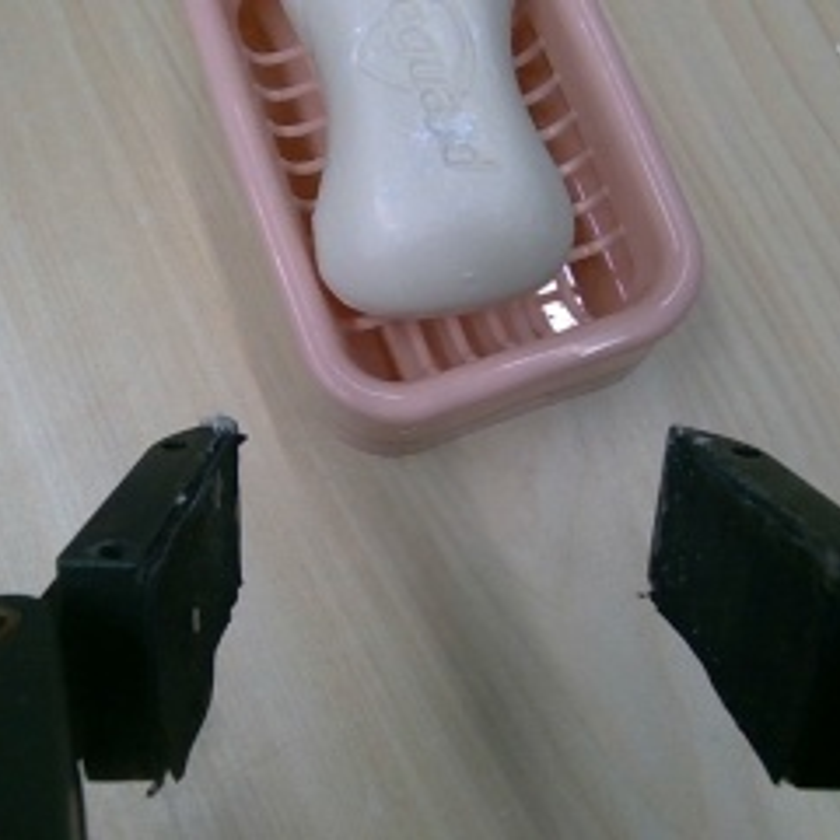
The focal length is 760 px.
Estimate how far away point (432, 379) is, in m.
0.148
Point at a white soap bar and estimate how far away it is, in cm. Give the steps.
Position in the image: (442, 225)
Edges: (326, 162), (537, 136)
Span in pixels = √((537 − 326)² + (162 − 136)²) = 213 px
Real span ≈ 4.0 cm
Distance from the camera = focal length × real span / span in pixels = 760 × 4.0 / 213 = 14.3 cm
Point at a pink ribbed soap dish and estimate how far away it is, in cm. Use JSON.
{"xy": [428, 376], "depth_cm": 16.1}
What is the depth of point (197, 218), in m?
0.189
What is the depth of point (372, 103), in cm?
14.3
